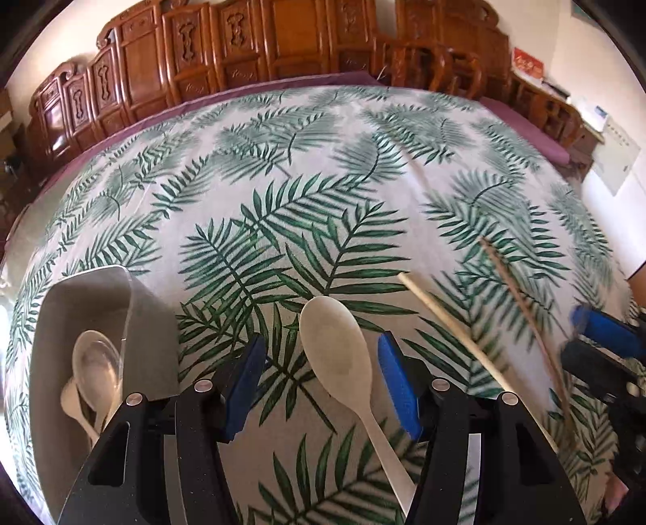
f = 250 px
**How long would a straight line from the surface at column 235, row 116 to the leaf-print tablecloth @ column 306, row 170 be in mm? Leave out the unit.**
217

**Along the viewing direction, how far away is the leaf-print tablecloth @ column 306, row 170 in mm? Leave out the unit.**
226

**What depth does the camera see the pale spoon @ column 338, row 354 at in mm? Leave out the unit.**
122

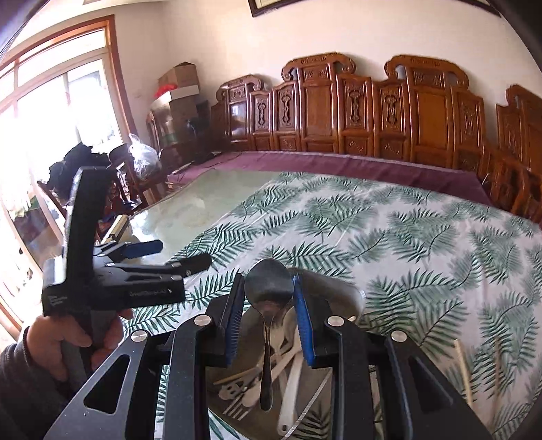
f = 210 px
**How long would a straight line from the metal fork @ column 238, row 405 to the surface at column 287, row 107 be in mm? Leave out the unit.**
1517

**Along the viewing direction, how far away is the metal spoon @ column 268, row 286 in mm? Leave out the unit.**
117

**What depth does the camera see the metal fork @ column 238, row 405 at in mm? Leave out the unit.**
169

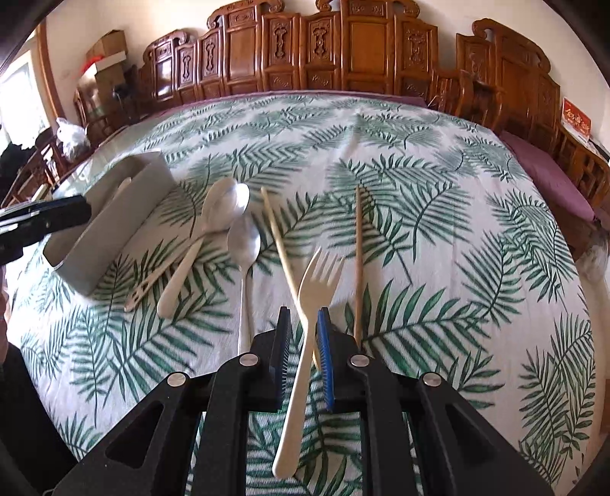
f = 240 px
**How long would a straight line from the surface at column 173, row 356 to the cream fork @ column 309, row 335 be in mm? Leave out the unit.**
100

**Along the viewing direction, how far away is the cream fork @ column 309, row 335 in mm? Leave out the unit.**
140

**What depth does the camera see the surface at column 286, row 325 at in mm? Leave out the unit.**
105

